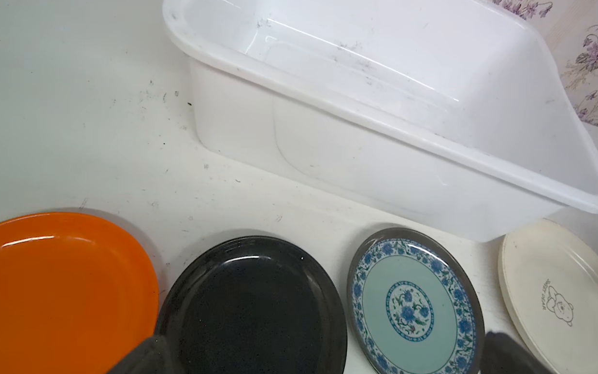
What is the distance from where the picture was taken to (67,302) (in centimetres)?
25.0

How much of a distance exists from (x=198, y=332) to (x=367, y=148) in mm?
189

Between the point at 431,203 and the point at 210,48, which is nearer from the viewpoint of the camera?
the point at 210,48

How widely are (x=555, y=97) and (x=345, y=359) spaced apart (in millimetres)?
365

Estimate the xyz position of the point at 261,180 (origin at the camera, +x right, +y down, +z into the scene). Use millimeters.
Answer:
(-39, -8, 357)

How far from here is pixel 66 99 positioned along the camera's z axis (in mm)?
344

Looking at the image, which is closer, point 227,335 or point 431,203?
point 227,335

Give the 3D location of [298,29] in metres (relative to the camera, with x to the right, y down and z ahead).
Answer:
(0.002, -0.231, 0.496)

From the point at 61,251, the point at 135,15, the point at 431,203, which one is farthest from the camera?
the point at 135,15

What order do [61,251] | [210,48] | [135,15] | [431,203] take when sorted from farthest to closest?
[135,15] > [431,203] > [61,251] > [210,48]

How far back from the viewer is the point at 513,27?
0.429 m

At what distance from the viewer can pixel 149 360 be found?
0.092m

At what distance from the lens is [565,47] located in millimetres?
576

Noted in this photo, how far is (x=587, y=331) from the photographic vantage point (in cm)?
37.3

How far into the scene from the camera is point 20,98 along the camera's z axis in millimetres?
331

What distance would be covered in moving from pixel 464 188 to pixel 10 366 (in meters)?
0.354

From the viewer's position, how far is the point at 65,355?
0.776ft

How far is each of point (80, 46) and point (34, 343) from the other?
295mm

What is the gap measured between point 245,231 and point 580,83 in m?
0.763

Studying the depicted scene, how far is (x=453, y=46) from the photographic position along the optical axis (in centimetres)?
46.7

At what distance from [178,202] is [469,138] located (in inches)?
16.67

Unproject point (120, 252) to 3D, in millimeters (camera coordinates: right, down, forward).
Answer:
(-138, 48, 273)

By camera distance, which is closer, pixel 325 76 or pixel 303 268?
pixel 303 268
